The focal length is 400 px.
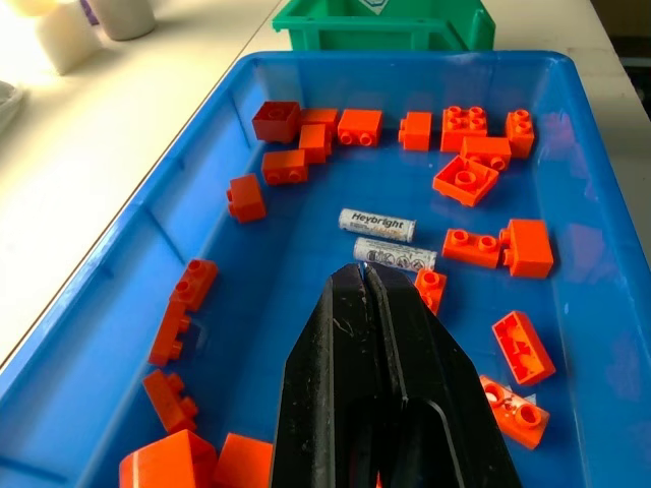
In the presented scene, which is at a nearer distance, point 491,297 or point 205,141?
point 491,297

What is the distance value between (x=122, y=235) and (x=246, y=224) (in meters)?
0.09

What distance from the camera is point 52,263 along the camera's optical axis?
0.875 feet

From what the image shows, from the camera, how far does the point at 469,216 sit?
245 mm

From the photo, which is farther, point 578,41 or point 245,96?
point 578,41

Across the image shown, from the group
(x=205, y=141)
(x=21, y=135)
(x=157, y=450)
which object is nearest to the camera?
(x=157, y=450)

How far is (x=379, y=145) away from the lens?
0.30 metres

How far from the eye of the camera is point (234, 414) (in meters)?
0.18

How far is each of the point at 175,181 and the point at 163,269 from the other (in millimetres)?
51

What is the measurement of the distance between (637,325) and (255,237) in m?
0.20

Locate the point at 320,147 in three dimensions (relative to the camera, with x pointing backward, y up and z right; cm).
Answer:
(-28.6, 7.0, -0.1)

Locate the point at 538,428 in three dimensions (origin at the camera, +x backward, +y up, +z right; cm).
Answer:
(-15.5, -7.2, 8.5)

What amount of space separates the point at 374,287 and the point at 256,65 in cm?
27.9

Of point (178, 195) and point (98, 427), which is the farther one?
point (178, 195)

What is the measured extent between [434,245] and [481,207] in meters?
0.04

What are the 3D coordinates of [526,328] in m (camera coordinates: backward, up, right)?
(-0.178, -0.037, 0.092)

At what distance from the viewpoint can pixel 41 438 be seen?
0.514ft

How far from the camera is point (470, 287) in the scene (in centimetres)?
21.2

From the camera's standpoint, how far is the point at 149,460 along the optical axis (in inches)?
5.74

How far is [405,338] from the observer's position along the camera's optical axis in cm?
6.4

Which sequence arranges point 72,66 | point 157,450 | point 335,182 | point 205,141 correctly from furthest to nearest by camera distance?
point 72,66, point 335,182, point 205,141, point 157,450

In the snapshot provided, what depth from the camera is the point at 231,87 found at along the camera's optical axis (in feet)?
0.93
